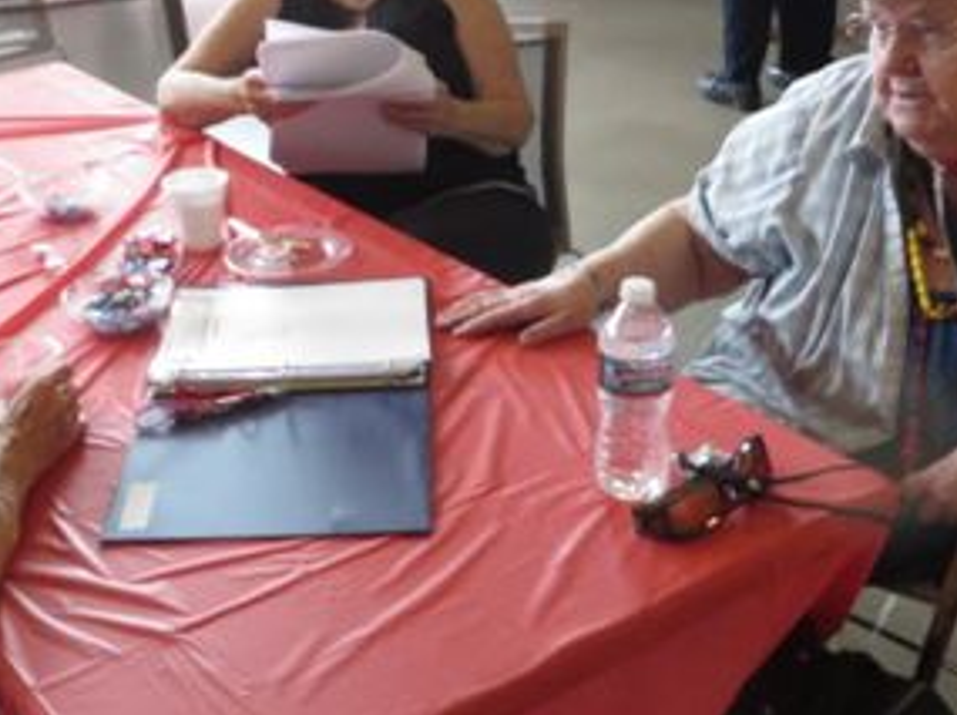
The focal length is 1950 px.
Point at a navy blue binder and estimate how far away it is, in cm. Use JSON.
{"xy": [283, 471], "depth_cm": 175.5}
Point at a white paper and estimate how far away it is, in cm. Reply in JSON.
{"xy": [293, 334], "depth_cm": 198.7}
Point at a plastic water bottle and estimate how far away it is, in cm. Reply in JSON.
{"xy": [636, 394], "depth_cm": 175.6}
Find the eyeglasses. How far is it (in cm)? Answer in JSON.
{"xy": [911, 31], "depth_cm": 180.3}
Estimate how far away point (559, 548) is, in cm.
163.2
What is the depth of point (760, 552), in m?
1.612
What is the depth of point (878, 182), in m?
1.948
